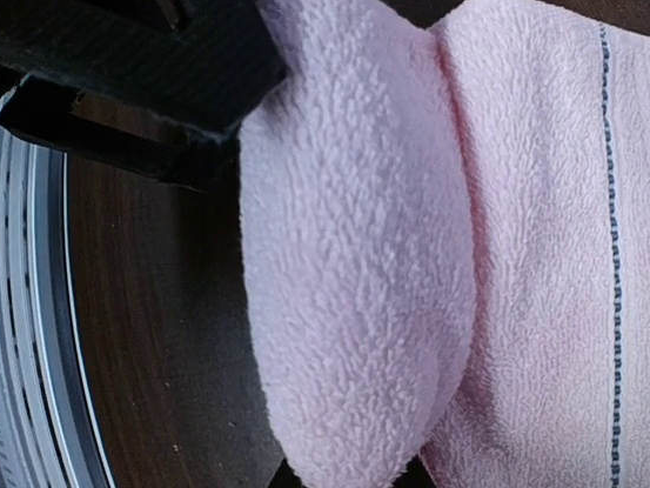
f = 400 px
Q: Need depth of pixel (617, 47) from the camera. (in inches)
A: 3.4 inches
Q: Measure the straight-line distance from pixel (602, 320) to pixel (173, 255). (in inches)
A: 5.7 inches
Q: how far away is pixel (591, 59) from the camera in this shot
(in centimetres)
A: 8.8 centimetres
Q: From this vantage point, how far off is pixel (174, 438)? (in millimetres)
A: 144 millimetres
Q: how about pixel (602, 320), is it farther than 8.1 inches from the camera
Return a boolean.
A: false
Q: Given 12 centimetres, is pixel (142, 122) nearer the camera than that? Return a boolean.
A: false
